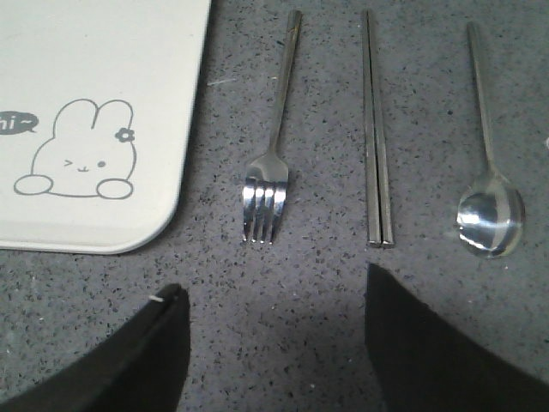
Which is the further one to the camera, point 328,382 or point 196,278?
point 196,278

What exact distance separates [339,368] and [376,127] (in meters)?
0.14

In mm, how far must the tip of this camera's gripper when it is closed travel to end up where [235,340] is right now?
103

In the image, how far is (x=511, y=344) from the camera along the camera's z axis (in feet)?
0.69

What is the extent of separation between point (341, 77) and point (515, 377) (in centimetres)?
24.7

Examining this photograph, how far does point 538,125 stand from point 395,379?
0.800ft

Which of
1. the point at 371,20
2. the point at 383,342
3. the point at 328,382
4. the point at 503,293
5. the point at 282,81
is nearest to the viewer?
the point at 383,342

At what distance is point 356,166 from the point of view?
10.11 inches

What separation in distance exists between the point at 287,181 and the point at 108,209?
103 millimetres

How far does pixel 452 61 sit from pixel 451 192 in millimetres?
106

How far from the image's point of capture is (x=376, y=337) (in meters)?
0.11

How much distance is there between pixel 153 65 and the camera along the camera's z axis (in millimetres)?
289

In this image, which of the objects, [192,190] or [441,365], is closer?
[441,365]

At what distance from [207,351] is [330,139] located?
143mm

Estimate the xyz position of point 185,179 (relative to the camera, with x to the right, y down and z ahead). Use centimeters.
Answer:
(-5.1, -1.0, 25.0)

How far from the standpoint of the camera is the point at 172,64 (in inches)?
11.40

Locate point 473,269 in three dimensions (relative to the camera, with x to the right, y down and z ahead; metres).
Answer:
(0.108, 0.040, 0.228)

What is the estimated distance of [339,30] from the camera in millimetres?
310

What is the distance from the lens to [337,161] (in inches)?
10.15

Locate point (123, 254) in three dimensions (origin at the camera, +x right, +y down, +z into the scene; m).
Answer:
(-0.080, 0.031, 0.228)

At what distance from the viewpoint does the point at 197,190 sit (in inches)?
9.74

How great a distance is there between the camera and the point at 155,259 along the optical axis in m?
0.23

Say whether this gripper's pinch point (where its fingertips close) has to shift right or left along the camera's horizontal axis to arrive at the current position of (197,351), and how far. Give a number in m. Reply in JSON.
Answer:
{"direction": "left", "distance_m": 0.039}

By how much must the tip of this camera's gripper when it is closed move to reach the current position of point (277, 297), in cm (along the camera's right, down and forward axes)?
(0.0, 2.1, 10.3)

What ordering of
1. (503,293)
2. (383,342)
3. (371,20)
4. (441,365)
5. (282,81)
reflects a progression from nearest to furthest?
(441,365), (383,342), (503,293), (282,81), (371,20)

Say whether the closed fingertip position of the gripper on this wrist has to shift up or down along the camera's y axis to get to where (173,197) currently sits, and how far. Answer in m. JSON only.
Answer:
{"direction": "up", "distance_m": 0.031}

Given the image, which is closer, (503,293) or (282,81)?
(503,293)
